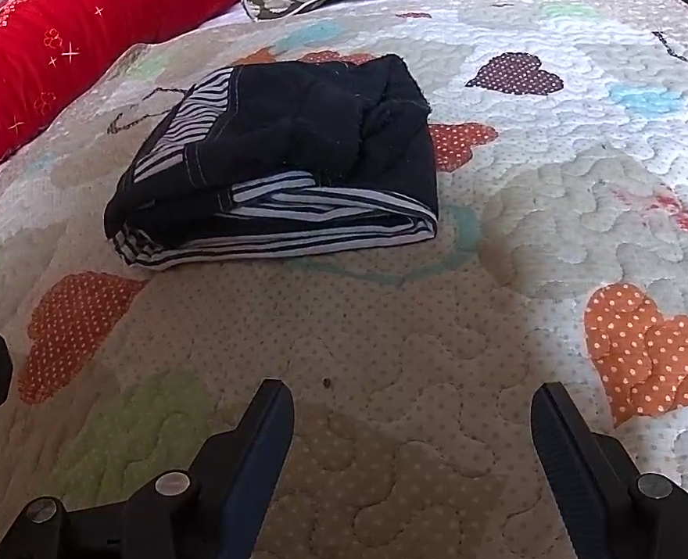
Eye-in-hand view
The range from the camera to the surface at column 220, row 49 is 57.0cm.
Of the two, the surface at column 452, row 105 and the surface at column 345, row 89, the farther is the surface at column 452, row 105.
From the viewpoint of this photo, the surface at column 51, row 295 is 26.4cm away.
